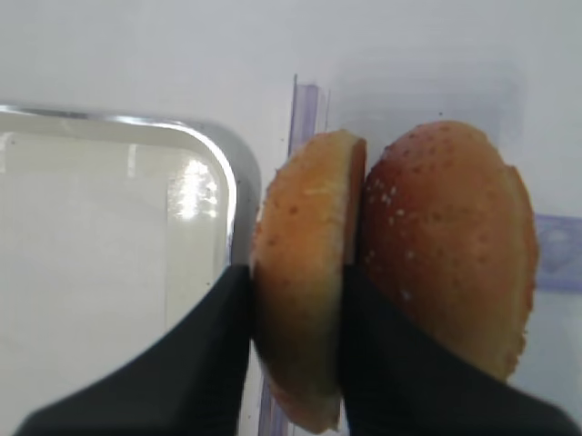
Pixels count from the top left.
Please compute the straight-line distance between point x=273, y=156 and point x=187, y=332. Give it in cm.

12.9

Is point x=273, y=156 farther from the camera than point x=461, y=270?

Yes

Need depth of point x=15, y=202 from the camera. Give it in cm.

21.0

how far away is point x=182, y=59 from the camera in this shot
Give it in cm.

20.0

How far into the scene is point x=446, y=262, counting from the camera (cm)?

11.1

